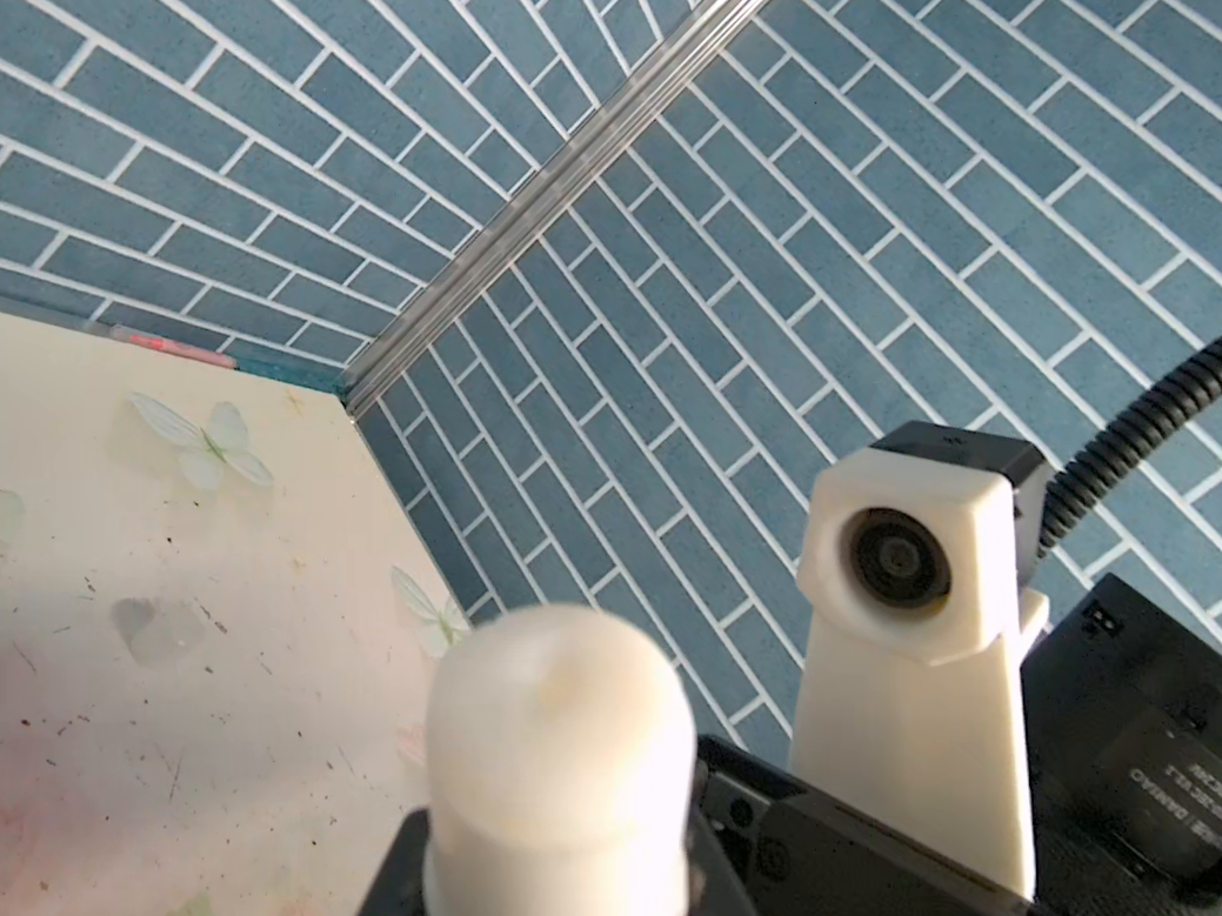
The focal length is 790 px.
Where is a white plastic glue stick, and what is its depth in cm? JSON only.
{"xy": [556, 703], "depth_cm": 6.8}
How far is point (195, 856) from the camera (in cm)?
37.3
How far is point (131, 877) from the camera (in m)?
0.34
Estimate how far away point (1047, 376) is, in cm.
61.6
